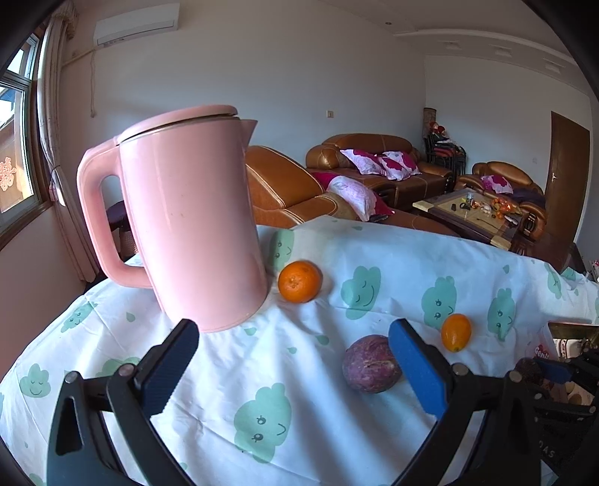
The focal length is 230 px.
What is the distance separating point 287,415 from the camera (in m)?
0.14

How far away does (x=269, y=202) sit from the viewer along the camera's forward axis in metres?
1.04

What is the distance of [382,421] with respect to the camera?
134mm

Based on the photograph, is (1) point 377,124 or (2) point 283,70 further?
(1) point 377,124

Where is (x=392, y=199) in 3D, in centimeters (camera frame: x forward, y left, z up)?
(202.5, -96.3, 54.5)

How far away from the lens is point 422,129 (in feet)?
11.10

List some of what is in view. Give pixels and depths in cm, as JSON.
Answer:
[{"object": "purple fruit", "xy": [370, 368], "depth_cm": 14.0}, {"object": "pink kettle", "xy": [187, 221], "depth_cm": 17.6}]

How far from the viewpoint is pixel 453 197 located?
1.58m

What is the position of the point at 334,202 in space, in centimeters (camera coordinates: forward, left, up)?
(103.5, -19.6, 24.6)

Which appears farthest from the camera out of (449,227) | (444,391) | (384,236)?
(449,227)

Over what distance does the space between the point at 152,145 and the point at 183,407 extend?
0.705 ft

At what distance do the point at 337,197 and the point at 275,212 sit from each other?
1.048 ft

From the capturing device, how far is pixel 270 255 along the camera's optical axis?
309mm

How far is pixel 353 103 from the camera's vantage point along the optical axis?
2.44 metres

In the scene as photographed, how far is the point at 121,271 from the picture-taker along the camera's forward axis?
209mm

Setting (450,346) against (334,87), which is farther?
(334,87)

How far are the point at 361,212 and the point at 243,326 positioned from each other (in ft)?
3.51

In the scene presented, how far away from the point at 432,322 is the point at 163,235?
0.29 metres
